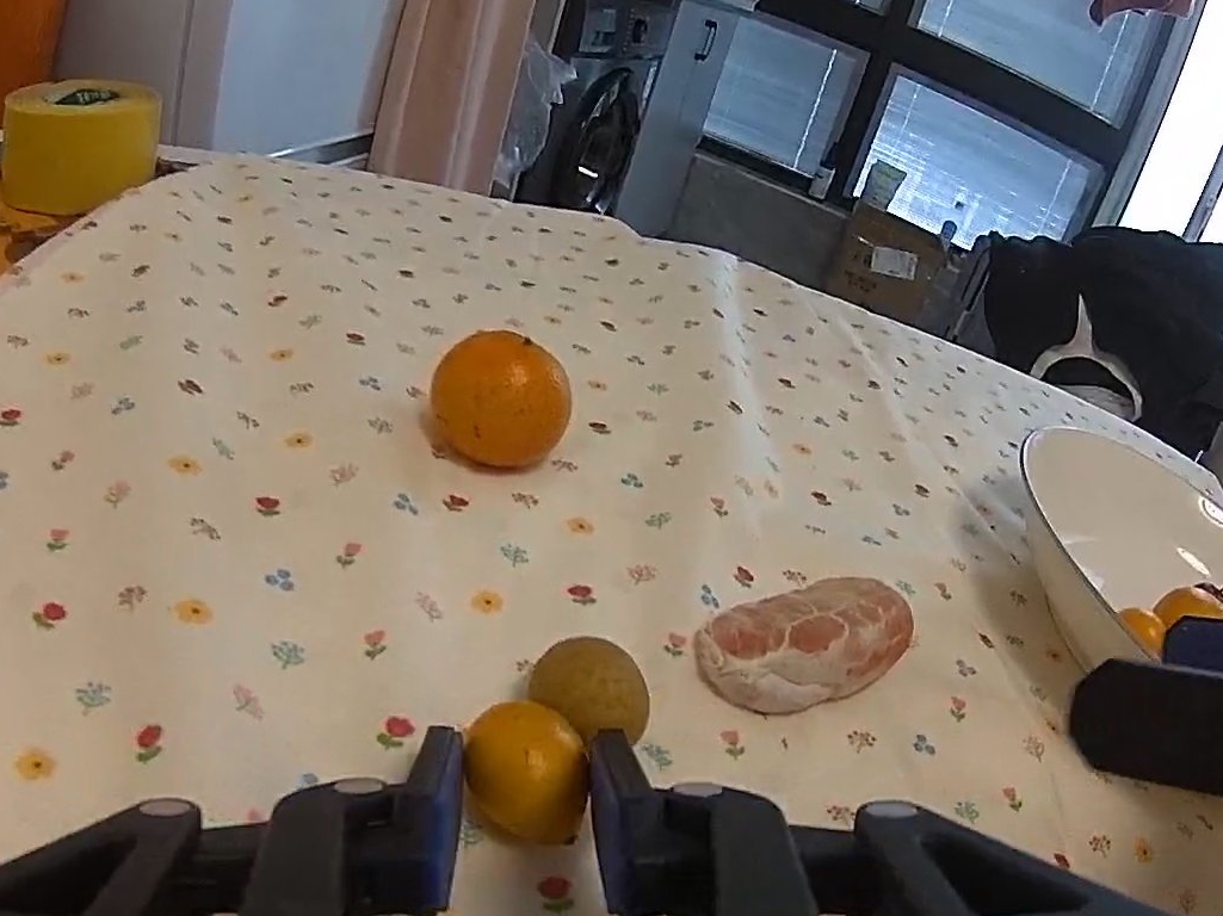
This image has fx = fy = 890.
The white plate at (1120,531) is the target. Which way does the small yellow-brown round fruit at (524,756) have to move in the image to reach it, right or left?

Right.

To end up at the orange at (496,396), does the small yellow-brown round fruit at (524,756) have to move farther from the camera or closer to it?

Farther.

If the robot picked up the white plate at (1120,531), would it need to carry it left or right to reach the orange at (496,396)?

Left.

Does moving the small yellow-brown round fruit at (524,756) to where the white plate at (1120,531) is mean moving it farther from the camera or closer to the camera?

Farther.

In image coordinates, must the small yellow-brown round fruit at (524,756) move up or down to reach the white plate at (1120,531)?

Up.

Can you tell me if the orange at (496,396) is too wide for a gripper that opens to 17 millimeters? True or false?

True.

